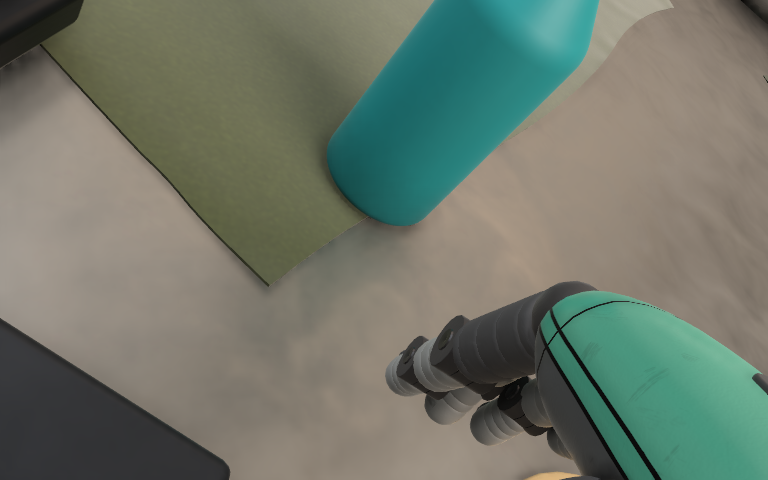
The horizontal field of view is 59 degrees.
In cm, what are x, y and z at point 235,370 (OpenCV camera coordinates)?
(-5.3, 4.7, 24.3)

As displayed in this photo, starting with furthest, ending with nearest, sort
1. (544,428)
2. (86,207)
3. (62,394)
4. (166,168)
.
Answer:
(166,168) → (86,207) → (544,428) → (62,394)

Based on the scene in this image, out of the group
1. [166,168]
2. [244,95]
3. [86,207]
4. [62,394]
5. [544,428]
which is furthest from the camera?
[244,95]

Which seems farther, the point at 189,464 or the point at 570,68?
the point at 570,68

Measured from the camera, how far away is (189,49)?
317mm

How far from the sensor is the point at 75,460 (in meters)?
0.178

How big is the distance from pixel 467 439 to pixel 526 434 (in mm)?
37

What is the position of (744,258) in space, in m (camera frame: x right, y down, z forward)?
(0.299, 0.015, 0.564)

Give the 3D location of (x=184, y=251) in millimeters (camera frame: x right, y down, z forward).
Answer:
(-76, 4, 258)

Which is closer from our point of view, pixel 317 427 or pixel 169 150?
pixel 317 427

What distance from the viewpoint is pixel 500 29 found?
247 millimetres

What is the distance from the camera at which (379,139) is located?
29.5 centimetres

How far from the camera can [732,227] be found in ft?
1.920

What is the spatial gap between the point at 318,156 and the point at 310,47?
79 mm

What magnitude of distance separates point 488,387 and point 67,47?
0.717 ft

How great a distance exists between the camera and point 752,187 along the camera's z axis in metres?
0.671

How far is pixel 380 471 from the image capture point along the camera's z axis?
0.255 m

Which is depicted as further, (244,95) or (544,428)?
(244,95)

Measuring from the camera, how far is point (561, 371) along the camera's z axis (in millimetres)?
116

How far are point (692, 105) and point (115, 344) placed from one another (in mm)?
652

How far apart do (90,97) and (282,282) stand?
10.6 centimetres

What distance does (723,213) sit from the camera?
1.938 ft

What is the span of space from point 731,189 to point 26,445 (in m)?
0.629
